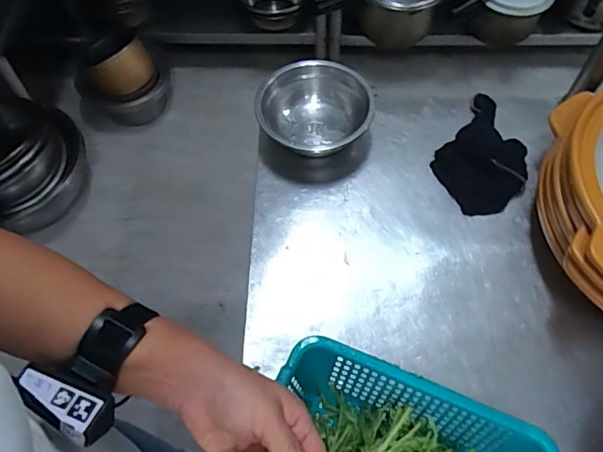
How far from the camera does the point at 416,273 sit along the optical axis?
67.6 centimetres

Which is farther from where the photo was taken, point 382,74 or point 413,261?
point 382,74

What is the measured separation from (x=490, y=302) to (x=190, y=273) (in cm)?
109.2

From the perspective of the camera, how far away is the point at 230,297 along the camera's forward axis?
1.537 meters

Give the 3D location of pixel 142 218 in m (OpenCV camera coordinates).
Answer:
(-0.518, -0.024, 1.654)

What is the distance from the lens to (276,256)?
68.5cm

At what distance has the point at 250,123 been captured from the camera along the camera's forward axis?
5.832ft

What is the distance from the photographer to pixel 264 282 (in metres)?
0.664

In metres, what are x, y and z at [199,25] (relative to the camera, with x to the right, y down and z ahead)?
(-0.368, -0.724, 1.809)

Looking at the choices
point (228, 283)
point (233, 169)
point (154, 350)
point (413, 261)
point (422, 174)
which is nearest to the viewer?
point (154, 350)

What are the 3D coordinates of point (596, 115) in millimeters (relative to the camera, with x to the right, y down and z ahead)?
(370, -138, 608)

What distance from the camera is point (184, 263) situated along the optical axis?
1.576 meters

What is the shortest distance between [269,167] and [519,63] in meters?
1.566

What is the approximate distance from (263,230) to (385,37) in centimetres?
131.7

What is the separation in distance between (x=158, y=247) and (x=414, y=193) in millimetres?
1071

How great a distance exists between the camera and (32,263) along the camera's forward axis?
383 millimetres

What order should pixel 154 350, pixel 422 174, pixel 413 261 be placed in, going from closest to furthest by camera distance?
1. pixel 154 350
2. pixel 413 261
3. pixel 422 174

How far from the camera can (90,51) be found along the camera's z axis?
1.851 metres

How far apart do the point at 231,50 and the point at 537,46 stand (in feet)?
3.864

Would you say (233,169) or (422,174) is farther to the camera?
(233,169)

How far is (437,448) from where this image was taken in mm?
503

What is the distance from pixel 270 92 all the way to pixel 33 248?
0.441 metres
